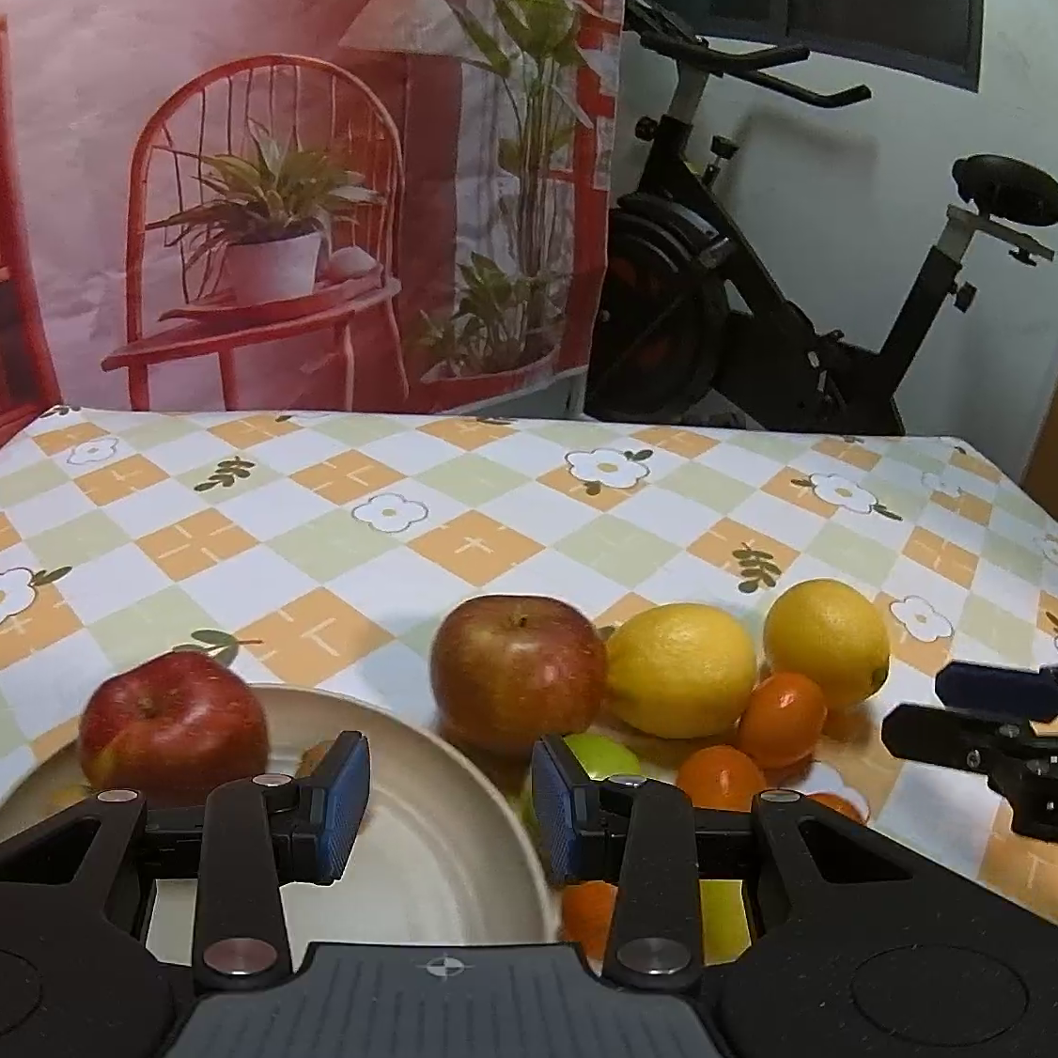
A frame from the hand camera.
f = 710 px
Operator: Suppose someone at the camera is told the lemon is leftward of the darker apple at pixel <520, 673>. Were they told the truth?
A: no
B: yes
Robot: A
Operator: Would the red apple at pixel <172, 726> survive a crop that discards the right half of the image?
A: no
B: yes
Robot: B
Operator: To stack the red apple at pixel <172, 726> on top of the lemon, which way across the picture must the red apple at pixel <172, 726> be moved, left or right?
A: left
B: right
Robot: B
